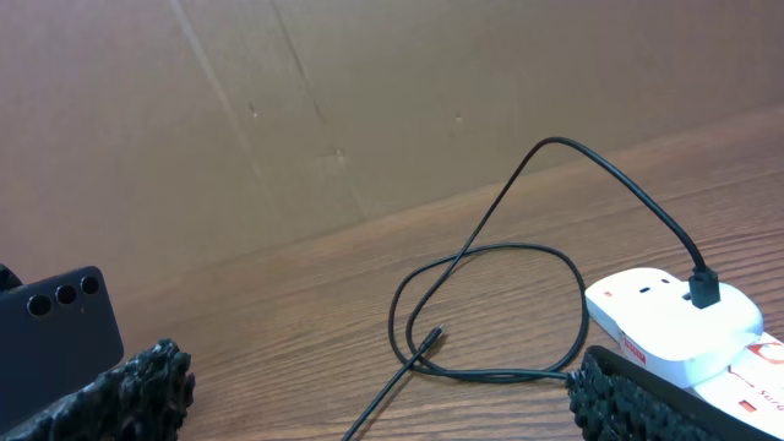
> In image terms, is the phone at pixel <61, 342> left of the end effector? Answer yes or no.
yes
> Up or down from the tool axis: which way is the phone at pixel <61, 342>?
down
